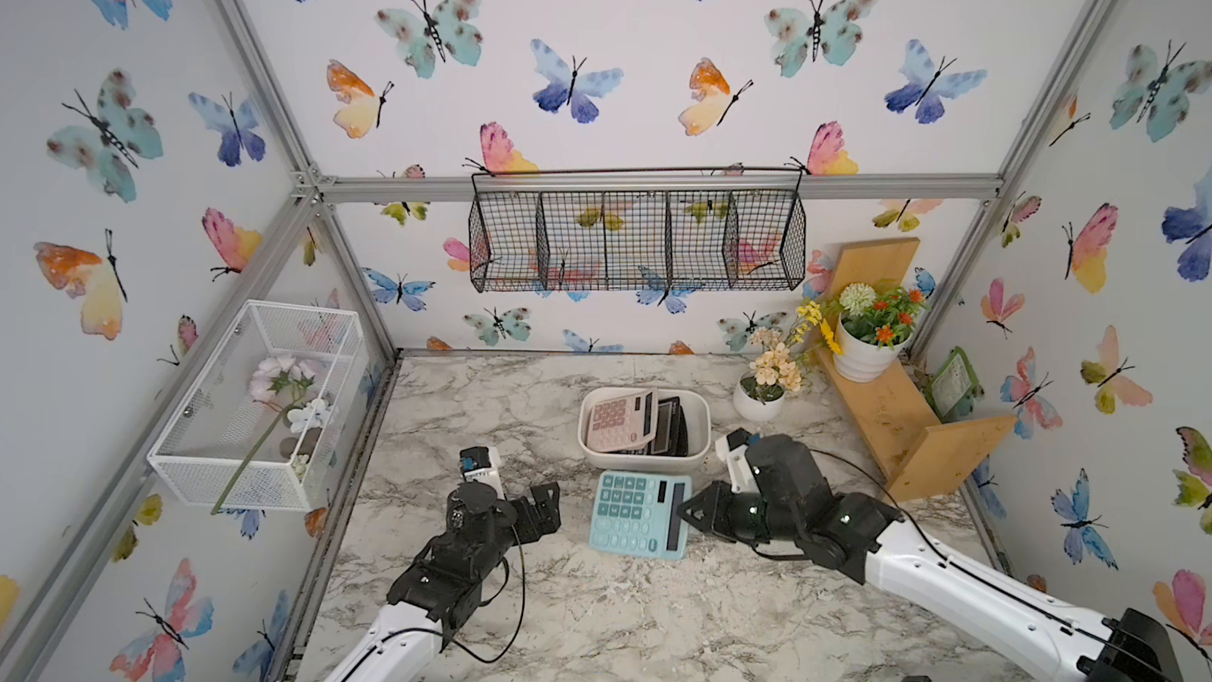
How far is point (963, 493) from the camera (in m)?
1.031
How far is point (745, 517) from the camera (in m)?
0.670
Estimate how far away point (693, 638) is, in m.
0.851
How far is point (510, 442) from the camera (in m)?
1.089
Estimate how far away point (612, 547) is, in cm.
79.0
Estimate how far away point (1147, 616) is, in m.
0.430
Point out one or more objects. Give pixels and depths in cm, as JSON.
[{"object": "pink calculator", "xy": [624, 421], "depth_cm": 104.2}, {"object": "dark grey calculator", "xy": [671, 433], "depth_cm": 101.3}, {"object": "white pot orange flowers", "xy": [873, 325], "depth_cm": 100.5}, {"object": "small white pot cream flowers", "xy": [762, 392], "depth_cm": 109.0}, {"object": "wooden corner shelf", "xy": [897, 422], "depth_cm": 102.7}, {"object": "green framed small board", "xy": [955, 381], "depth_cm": 112.9}]
